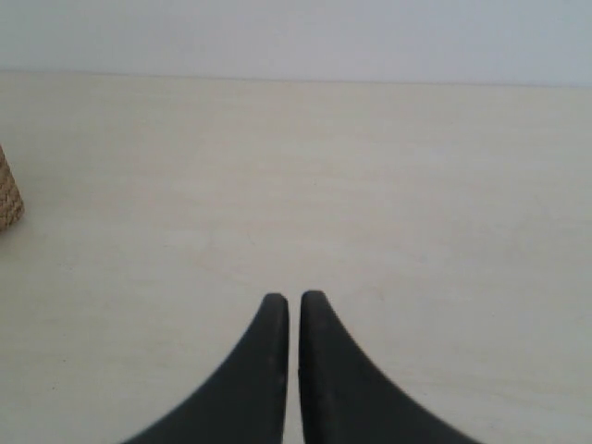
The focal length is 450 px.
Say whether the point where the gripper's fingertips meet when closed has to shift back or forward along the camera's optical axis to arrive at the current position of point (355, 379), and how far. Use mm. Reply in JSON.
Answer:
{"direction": "back", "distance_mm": 43}

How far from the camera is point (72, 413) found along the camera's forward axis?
0.28 meters

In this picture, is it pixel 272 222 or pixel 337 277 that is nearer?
pixel 337 277

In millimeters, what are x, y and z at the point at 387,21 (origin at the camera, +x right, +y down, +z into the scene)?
(121, -236, 597)

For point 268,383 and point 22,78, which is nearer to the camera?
point 268,383

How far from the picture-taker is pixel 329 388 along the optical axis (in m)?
0.07

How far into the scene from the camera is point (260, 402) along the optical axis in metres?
0.07

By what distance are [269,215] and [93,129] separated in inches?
11.23

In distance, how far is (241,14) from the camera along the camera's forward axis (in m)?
0.62

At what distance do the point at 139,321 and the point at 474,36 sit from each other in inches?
20.73

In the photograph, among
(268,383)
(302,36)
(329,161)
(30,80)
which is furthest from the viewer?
(30,80)

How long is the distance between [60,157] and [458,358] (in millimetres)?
453

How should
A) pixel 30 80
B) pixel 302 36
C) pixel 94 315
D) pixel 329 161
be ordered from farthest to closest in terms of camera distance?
pixel 30 80
pixel 302 36
pixel 329 161
pixel 94 315

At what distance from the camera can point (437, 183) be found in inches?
17.88

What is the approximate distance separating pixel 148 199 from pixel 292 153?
0.533ft

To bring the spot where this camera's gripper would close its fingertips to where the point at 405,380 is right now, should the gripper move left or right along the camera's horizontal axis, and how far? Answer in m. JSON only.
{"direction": "right", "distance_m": 0.071}

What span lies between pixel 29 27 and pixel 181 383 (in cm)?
63.2

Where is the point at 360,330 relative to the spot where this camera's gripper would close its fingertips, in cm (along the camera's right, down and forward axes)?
(4.7, 5.8, 19.9)

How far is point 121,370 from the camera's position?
30.0cm

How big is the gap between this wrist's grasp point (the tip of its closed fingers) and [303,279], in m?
0.24

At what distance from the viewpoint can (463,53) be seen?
607 millimetres

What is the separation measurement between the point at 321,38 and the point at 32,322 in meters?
0.48

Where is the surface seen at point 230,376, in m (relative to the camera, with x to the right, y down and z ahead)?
(-0.011, 0.029, 0.078)

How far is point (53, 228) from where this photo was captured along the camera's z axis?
417 millimetres

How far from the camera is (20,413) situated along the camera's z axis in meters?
0.28

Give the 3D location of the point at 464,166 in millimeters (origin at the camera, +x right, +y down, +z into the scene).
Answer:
(177, -37, 474)

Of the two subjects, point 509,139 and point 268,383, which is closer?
point 268,383
